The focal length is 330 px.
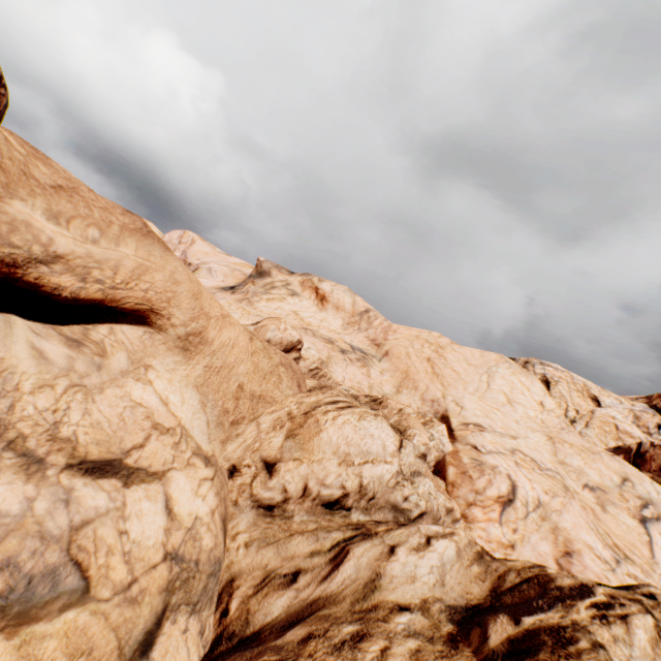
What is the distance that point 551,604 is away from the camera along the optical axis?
16.6ft

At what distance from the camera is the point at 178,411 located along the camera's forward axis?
893 cm

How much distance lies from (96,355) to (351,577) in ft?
24.2

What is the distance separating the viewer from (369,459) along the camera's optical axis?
9.41 m

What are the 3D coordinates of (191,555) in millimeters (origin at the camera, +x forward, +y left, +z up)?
(7262, 3052, -4936)

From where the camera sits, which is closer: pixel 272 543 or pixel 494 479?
pixel 272 543

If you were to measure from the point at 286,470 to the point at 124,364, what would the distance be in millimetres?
5054

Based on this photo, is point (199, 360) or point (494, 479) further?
point (494, 479)

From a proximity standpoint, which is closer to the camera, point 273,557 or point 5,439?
point 5,439

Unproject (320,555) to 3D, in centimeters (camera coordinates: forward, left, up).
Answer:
(759, 23, -516)

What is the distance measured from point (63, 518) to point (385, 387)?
20.2 metres

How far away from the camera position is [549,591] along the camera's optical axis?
5.49 meters

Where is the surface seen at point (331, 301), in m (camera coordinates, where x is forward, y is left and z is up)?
(32.62, -0.05, 2.91)

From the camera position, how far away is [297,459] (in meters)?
9.51

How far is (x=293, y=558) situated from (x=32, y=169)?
10.9m

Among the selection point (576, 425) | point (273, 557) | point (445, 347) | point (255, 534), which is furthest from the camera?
point (576, 425)

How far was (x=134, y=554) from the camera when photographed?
5.86 m

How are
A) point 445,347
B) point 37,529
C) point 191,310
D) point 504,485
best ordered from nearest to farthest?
1. point 37,529
2. point 191,310
3. point 504,485
4. point 445,347

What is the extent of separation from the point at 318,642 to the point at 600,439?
74.7 metres

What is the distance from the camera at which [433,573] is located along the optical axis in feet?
20.9

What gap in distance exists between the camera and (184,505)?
755 cm

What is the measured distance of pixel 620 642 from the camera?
4219 millimetres

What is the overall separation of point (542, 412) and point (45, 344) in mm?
24260
